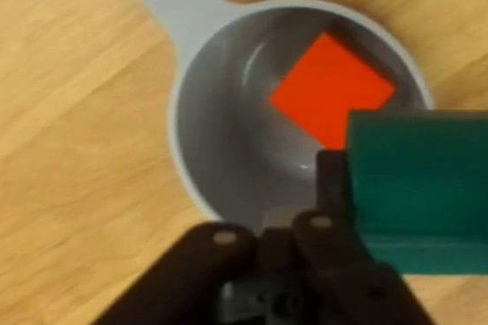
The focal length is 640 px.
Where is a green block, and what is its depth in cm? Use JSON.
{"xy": [439, 166], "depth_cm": 14.0}
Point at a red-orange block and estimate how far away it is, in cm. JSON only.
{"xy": [330, 86], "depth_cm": 22.4}
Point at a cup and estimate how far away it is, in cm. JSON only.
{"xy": [245, 153], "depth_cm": 25.5}
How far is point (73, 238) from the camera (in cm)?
29.4
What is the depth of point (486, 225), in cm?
13.8
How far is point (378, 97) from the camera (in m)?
0.22
